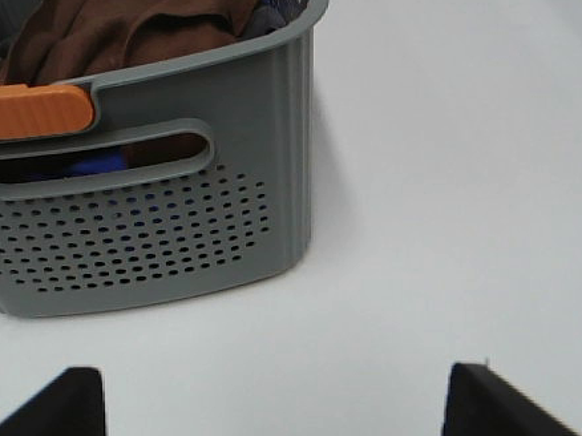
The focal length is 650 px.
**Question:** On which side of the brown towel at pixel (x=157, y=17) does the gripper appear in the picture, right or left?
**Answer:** Right

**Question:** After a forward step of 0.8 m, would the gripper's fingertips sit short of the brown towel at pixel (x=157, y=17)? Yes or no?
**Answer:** No

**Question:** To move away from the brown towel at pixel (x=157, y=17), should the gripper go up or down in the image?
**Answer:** Down

